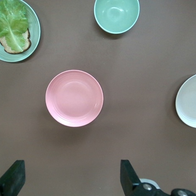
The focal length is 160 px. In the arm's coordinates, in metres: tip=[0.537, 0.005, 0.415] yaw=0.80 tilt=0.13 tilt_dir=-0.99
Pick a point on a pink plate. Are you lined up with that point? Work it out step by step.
Pink plate: at (74, 98)
Spot straight below the gripper: (83, 94)
Error right in the image ~ -0.035 m
Error up in the image ~ -0.013 m
Image right, in the arm's axes = (cos(yaw), sin(yaw)) = (cos(0.80), sin(0.80)) = (0.697, 0.717)
Image up, in the arm's axes = (-sin(yaw), cos(yaw)) = (-0.717, 0.697)
Move = error right * image right + error up * image up = -0.035 * (0.697, 0.717) + (-0.013) * (-0.717, 0.697) = (-0.015, -0.034) m
Goal = tip + move = (0.537, 0.005) + (-0.015, -0.034) = (0.522, -0.029) m
Length of the move = sqrt((-0.015)**2 + (-0.034)**2) = 0.037 m
Lined up (within 0.02 m)? 0.037 >= 0.02, so no
